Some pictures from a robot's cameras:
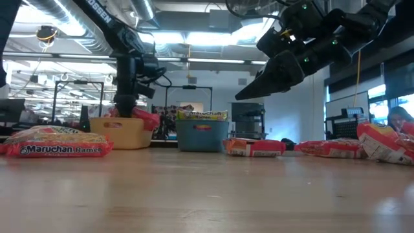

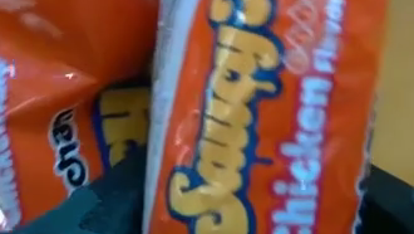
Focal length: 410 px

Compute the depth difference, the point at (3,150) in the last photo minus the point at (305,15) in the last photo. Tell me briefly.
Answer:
Around 2.4 cm deeper.
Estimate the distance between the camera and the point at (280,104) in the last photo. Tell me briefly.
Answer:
Depth: 6.2 cm.
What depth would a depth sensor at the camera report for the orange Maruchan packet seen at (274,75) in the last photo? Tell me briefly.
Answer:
About 6.2 cm.
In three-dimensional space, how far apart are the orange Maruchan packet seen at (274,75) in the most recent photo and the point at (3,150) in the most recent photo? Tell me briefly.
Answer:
About 6.0 cm, straight-line.
